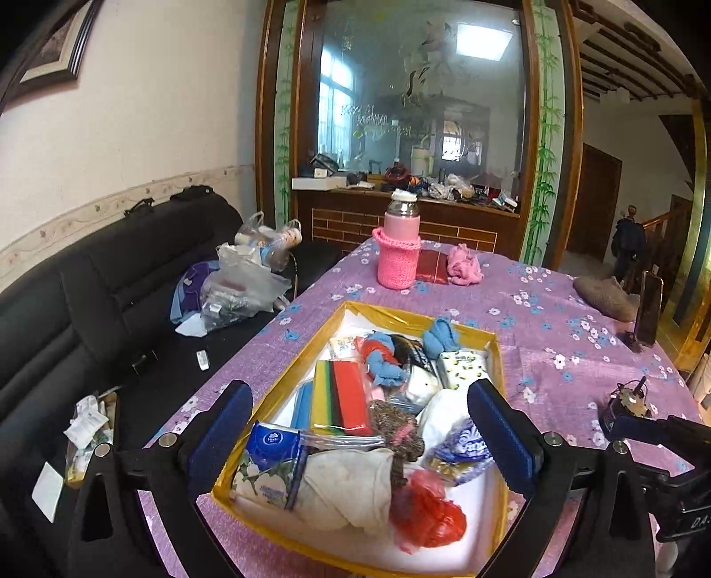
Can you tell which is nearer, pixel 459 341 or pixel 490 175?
pixel 459 341

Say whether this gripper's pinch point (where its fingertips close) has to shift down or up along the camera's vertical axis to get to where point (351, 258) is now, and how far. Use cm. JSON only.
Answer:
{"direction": "up", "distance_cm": 14.6}

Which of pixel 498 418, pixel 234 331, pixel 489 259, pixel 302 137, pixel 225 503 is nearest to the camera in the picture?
pixel 498 418

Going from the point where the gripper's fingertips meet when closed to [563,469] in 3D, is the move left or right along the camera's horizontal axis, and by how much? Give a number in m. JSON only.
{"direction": "right", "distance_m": 0.055}

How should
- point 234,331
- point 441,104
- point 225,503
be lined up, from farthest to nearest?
1. point 441,104
2. point 234,331
3. point 225,503

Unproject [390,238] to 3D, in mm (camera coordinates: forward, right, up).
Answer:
(512, 60, 124)

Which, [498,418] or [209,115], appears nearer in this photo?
[498,418]

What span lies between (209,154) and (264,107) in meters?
0.42

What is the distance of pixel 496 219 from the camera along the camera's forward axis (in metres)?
1.17

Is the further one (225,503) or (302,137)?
(302,137)

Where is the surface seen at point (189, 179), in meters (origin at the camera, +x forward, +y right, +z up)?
(1.187, -0.915, 0.677)

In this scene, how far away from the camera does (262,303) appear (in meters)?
0.99

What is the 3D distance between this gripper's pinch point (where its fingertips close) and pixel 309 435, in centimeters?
11.9

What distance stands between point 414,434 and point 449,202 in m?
1.19

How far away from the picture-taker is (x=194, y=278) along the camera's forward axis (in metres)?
1.00

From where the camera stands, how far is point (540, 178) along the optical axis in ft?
3.66

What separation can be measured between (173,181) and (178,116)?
1.211ft

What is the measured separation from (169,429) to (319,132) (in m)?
1.66

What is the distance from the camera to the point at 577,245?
349.5 centimetres

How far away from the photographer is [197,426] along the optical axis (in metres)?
0.07

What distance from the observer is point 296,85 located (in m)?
1.11

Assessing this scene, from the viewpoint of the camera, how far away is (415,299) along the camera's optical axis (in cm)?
51.0

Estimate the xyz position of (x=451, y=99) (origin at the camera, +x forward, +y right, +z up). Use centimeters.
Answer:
(107.1, 47.2, 104.8)

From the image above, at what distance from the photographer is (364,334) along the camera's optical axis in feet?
1.31

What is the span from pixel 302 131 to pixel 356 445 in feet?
5.10

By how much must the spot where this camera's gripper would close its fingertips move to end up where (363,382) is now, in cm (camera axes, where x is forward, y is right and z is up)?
(13.5, 0.5, -4.1)

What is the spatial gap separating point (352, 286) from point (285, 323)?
0.17 meters
